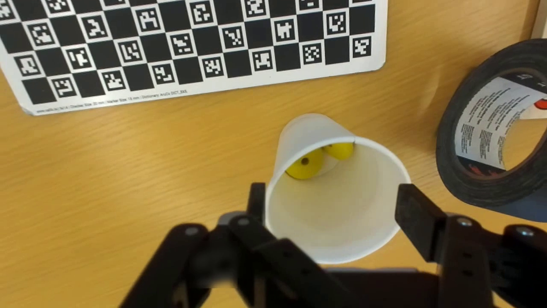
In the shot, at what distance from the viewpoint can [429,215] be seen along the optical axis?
130 mm

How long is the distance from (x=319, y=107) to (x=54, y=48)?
0.21 metres

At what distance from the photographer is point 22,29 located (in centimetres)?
22.9

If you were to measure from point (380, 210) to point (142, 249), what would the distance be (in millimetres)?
245

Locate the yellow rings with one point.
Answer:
(310,167)

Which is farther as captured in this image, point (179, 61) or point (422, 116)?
point (422, 116)

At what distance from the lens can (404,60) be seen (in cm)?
26.0

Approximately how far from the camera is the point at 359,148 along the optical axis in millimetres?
263

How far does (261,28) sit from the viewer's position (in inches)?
9.38

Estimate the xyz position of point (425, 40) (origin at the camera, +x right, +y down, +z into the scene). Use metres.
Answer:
(0.122, -0.094, 0.254)

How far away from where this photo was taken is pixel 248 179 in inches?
11.74

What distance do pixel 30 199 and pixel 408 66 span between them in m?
0.36

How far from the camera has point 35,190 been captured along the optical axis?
0.954ft

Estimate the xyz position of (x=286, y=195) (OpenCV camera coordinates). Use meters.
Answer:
(0.010, 0.033, 0.258)

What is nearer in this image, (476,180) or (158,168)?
(476,180)

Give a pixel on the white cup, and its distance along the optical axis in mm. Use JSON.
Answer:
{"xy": [346, 210], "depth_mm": 241}

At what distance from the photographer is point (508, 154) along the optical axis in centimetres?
30.1

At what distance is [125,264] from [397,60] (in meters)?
0.33

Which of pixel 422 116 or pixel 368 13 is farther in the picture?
pixel 422 116
